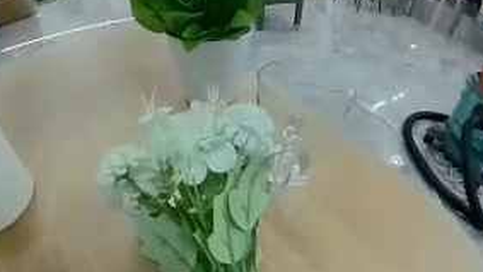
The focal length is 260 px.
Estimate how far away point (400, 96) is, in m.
1.203
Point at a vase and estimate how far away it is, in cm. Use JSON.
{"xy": [215, 62], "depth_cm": 28.4}
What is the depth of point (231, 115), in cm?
17.7
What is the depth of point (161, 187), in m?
0.179
